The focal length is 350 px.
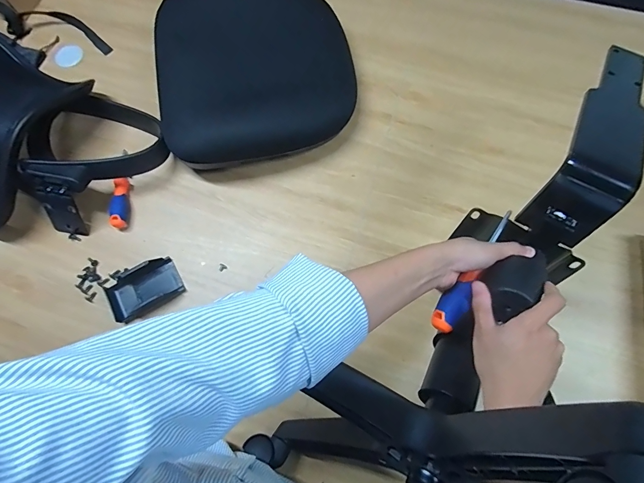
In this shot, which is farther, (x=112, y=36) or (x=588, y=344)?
(x=112, y=36)

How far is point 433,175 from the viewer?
73.7cm

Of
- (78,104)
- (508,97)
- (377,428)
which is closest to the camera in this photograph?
(377,428)

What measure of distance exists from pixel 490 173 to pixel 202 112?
0.593m

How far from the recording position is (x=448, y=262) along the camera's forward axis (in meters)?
0.398

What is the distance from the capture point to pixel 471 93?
0.835 meters

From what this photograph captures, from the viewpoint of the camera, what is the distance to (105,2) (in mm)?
938

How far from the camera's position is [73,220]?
2.325 ft

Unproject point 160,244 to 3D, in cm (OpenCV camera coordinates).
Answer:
(-32.8, 0.6, 69.5)

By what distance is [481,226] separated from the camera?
20.08 inches

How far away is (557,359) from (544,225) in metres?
0.165

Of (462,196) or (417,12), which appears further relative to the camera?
(417,12)

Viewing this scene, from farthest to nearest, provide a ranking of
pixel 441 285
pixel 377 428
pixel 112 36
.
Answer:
pixel 112 36 > pixel 441 285 > pixel 377 428

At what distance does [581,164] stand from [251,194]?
0.554 meters

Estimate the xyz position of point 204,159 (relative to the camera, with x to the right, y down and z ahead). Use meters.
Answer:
(-0.238, -0.164, 0.702)

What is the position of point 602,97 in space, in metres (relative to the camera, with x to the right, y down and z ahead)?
(0.351, -0.180, 0.456)

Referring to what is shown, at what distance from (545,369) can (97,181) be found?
0.807 metres

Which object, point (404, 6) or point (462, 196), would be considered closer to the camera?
point (462, 196)

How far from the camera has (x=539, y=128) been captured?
0.775m

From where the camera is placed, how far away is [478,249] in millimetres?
414

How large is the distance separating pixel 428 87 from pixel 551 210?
1.696 feet

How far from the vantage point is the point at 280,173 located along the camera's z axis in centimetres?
74.9

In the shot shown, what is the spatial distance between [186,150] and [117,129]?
23.5 cm
